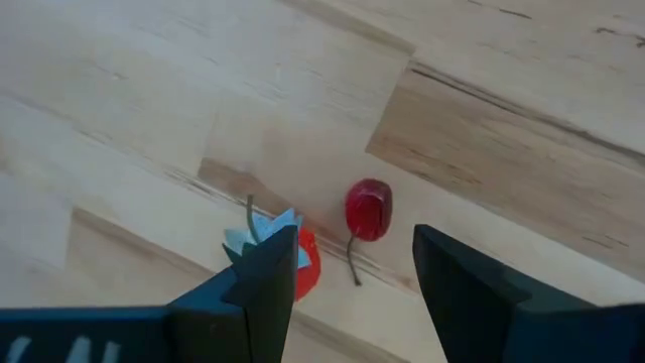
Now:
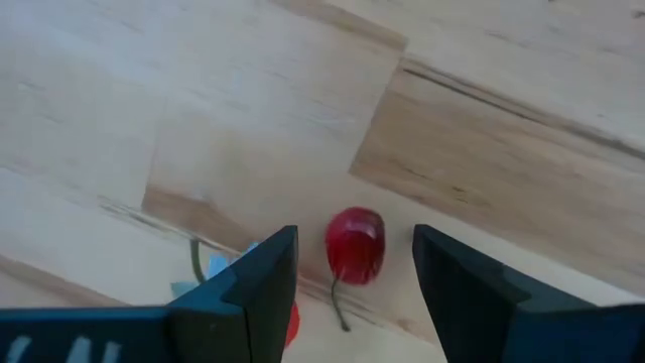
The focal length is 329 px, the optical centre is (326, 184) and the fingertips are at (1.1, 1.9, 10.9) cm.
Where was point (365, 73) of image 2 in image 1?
[380, 72]
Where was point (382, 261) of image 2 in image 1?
[389, 221]
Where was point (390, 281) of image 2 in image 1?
[395, 240]
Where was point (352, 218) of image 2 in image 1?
[366, 187]
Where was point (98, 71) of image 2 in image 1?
[171, 65]
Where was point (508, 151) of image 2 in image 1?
[494, 138]
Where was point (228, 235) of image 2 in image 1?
[265, 200]
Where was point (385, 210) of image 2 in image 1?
[393, 182]
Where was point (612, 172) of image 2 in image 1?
[579, 157]
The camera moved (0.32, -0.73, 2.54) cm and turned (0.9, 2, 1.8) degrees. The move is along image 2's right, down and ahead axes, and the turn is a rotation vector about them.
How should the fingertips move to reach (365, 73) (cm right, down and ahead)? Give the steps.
Same point in image 1: (380, 72)
Lens distortion: small
Corrected for the turn = (380, 72) rotated by (-0.9, -2, -1.8) degrees = (365, 77)
Disparity in y = 77 - 73 = 4 px, too small to triangulate
Depth ≈ 9.0 cm
Right of the camera = (x - centre x) × depth / focal length = (365 - 326) × 9.0 / 329 = 1.1 cm
Down from the camera = (y - centre y) × depth / focal length = (73 - 184) × 9.0 / 329 = -3.0 cm
Offset = (right, down, depth) - fingertips = (1.1, -3.0, 9.0) - (1.1, 1.9, 10.9) = (0.0, -4.9, -1.9) cm
Would the fingertips close on that exact spot? no
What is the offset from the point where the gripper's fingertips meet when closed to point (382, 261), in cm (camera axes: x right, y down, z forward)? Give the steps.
Same point in image 1: (389, 221)
Lens distortion: small
Corrected for the turn = (389, 221) rotated by (-0.9, -2, -1.8) degrees = (378, 224)
Disparity in y = 224 - 261 = -37 px
Pixels from centre = 224 - 184 = 40 px
Depth = (focal length × move down - pixels from centre × move ahead) / disparity = (329 × (-0.73) - 40 × 2.54) / (-37) = (-240.17 - 101.6) / (-37) = -341.77 / (-37) = 9.2 cm
Right of the camera = (x - centre x) × depth / focal length = (382 - 326) × 9.2 / 329 = 1.6 cm
Down from the camera = (y - centre y) × depth / focal length = (261 - 184) × 9.2 / 329 = 2.2 cm
Offset = (right, down, depth) - fingertips = (1.6, 2.2, 9.2) - (1.1, 1.9, 10.9) = (0.5, 0.3, -1.7) cm
Would the fingertips close on that exact spot? yes
